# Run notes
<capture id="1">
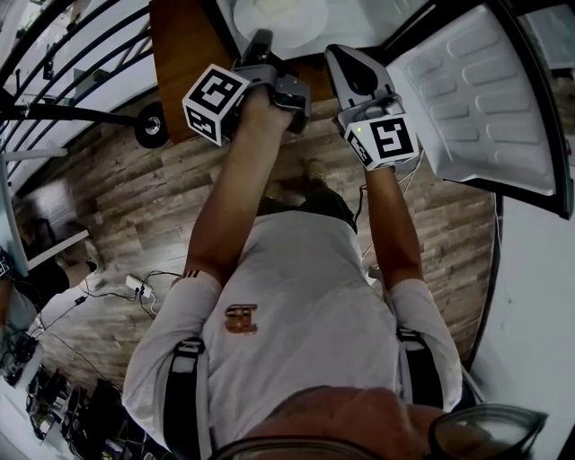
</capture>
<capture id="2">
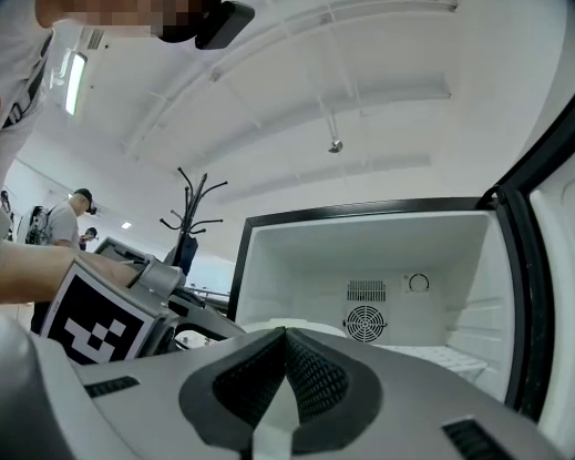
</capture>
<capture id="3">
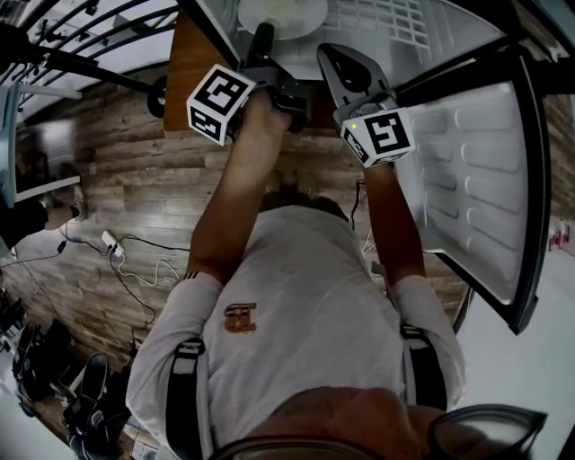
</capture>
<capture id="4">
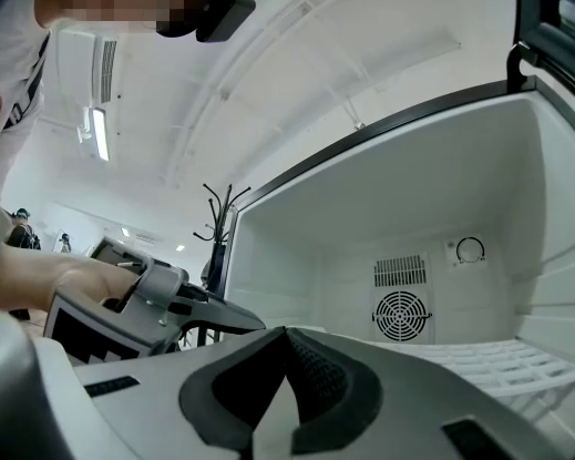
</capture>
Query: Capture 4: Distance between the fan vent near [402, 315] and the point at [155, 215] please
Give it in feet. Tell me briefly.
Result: About 23.9 feet apart.
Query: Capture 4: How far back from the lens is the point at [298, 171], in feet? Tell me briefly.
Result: The depth is 0.8 feet.
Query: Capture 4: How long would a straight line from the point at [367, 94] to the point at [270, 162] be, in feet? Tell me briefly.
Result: Roughly 9.3 feet in a straight line.
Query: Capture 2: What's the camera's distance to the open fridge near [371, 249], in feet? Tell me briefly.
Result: That's 1.2 feet.
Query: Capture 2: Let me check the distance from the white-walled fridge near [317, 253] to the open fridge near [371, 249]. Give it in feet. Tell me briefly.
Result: Just about 0.4 feet.
